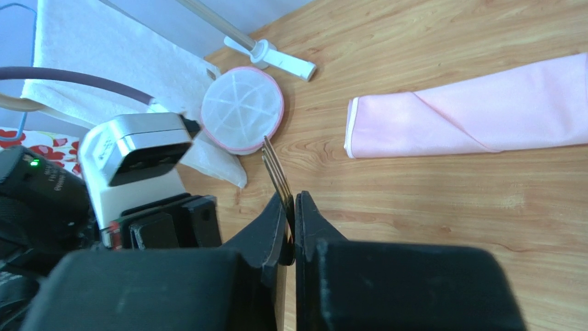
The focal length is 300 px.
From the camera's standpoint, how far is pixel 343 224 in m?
0.398

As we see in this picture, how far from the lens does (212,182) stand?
643 millimetres

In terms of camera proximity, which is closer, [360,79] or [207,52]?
[360,79]

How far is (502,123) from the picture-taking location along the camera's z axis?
29.1cm

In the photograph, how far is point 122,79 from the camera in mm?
497

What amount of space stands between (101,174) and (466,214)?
326mm

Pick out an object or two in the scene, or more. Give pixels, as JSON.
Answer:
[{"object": "thin fork", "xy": [273, 162]}]

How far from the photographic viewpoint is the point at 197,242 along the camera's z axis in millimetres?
191

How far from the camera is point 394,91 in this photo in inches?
16.19

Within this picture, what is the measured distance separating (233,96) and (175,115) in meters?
0.369

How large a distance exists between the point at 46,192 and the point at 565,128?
40.9 cm

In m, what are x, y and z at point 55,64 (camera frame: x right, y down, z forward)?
(-0.341, -0.146, 0.426)

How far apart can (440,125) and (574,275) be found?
0.566 ft

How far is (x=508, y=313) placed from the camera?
2.9cm

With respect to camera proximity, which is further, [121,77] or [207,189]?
[207,189]

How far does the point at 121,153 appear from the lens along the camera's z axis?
0.153m

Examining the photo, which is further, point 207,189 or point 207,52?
point 207,52

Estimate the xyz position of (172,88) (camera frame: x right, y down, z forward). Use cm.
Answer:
(-22.9, -14.8, 57.1)
